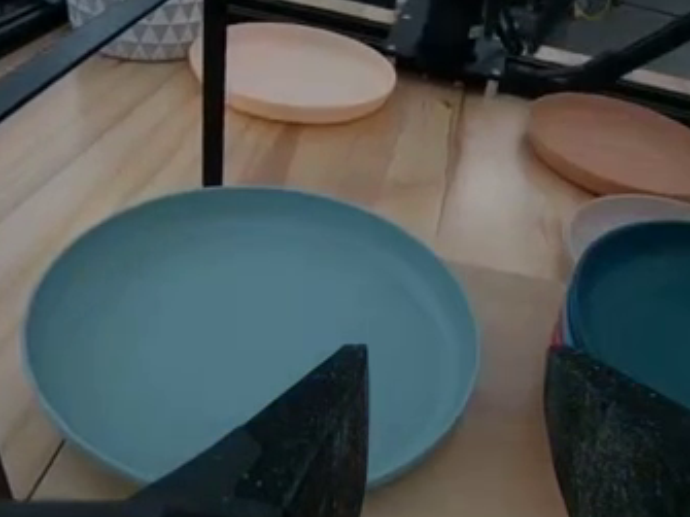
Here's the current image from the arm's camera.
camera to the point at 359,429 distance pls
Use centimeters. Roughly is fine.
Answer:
9 cm
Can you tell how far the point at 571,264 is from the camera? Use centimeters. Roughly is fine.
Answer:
45 cm
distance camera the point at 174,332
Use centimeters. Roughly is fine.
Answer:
29 cm
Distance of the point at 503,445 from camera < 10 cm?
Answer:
no
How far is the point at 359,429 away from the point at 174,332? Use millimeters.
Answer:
210 mm
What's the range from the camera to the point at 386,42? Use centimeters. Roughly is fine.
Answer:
70 cm
